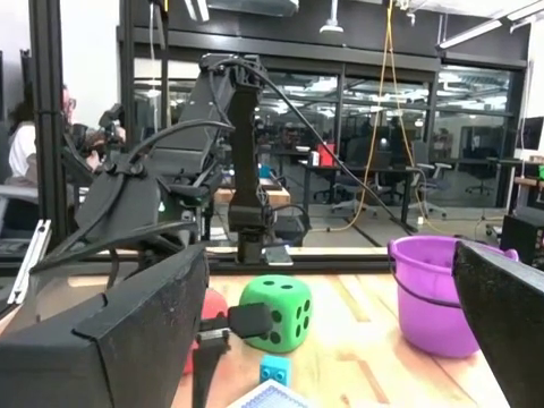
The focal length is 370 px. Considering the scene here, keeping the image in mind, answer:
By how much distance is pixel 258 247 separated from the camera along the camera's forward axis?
744 millimetres

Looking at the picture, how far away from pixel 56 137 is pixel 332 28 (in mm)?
4342

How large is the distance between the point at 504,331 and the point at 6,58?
4251 mm

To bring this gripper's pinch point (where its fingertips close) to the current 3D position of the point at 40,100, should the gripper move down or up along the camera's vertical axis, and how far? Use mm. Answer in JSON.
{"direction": "up", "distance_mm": 193}

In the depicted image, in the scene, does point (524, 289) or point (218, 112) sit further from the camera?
point (218, 112)

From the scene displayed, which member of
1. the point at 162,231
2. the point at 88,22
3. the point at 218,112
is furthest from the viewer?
the point at 88,22

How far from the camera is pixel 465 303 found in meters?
0.096

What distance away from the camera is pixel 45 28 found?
0.648 meters

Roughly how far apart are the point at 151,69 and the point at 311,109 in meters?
1.881

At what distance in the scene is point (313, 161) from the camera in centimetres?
376.8

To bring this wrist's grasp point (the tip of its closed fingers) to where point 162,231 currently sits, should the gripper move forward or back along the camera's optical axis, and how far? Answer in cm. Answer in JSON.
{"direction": "forward", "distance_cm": 19.8}

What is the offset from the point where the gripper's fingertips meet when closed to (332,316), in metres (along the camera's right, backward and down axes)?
(0.077, -0.473, 0.161)

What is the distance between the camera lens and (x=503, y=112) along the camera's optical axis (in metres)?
4.772

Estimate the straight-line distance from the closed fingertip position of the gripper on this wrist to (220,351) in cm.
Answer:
25.7

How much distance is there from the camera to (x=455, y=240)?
1.796 ft

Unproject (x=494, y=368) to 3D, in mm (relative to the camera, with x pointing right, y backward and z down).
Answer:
(53, -84, 40)

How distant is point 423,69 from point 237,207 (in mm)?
4764

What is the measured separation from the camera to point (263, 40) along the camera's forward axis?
4390mm

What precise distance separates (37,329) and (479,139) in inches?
222.08

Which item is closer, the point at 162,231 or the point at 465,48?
the point at 162,231

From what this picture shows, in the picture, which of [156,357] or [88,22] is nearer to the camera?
[156,357]

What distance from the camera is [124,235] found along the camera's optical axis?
0.951ft

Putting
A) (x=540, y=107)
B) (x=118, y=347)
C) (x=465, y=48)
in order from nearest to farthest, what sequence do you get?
(x=118, y=347) → (x=540, y=107) → (x=465, y=48)

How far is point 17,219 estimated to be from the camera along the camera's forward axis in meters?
2.041

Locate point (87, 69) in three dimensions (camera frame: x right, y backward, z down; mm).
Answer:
(-1667, -3478, -1224)

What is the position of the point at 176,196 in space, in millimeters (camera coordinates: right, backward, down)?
(-89, -356, -7)

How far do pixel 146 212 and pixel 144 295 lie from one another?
0.233 meters
